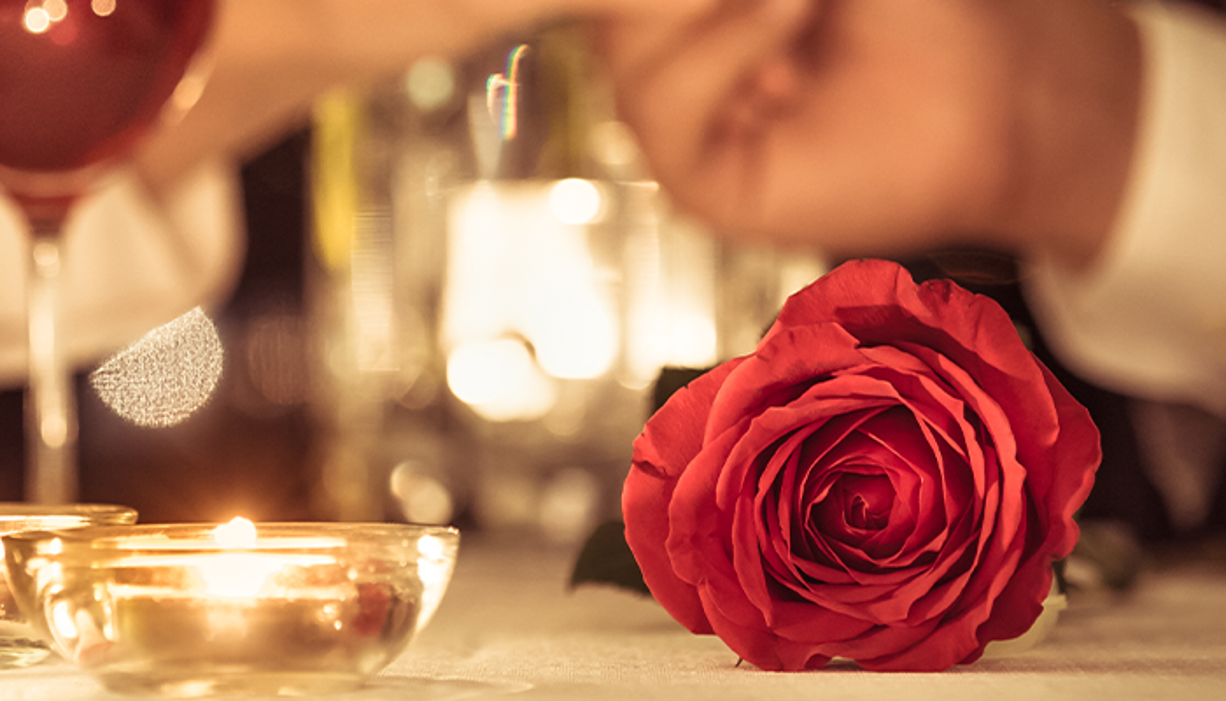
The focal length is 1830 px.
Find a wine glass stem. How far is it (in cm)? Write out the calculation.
Location: (48, 377)
Edge pixels: (44, 223), (51, 500)
Size in the image = sqrt((51 - 44)**2 + (500 - 223)**2) = 277 px
Real size ~ 6.7 cm
Depth = focal length * real size / size in the image = 1830 * 6.7 / 277 = 44.3 cm
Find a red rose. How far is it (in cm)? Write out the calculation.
Location: (864, 482)
Edge pixels: (633, 549), (1088, 416)
Size in the image = sqrt((1088 - 633)**2 + (549 - 416)**2) = 474 px
Real size ~ 8.8 cm
Depth = focal length * real size / size in the image = 1830 * 8.8 / 474 = 34.0 cm
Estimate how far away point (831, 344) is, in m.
0.336
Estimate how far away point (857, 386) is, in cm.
33.5
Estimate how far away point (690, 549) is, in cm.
34.3
